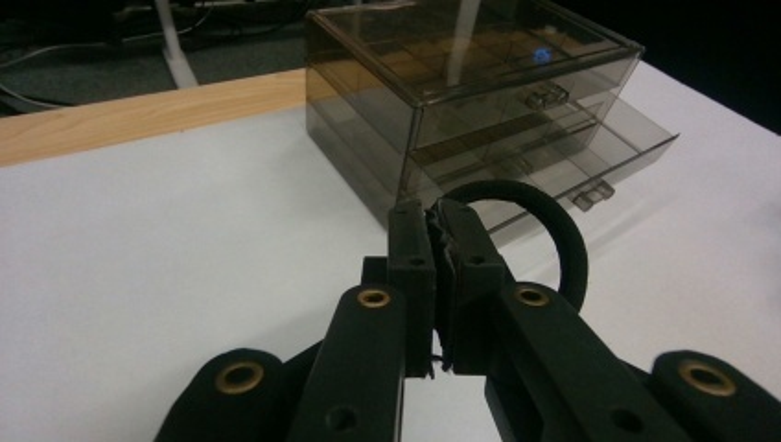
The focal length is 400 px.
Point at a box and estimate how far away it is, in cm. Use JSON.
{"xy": [463, 89], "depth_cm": 23.0}
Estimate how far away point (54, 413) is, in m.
0.19
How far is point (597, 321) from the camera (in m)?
0.26
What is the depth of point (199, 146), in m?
0.32
